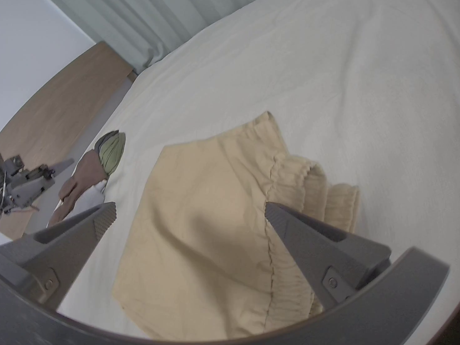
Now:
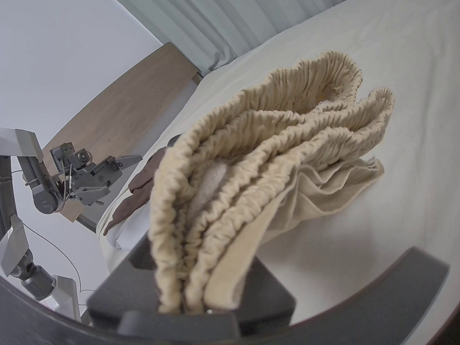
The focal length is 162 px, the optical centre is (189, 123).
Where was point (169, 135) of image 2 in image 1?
[100, 137]
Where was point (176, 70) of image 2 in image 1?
[110, 69]
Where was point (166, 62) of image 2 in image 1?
[99, 62]
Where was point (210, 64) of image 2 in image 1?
[144, 60]
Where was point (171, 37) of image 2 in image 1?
[104, 35]
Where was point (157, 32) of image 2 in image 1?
[89, 31]
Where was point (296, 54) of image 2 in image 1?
[218, 42]
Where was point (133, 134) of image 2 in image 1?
[66, 140]
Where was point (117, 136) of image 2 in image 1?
[49, 144]
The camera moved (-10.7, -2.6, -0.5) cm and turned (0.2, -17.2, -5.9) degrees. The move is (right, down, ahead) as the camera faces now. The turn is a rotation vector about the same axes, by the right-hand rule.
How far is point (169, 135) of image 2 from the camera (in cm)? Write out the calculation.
Match in image 1: (100, 137)
Lens distortion: too large to triangulate
Depth by eye: about 90.8 cm
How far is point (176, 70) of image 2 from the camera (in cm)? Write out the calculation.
Match in image 1: (110, 69)
Lens distortion: too large to triangulate
Depth by eye: about 134.4 cm
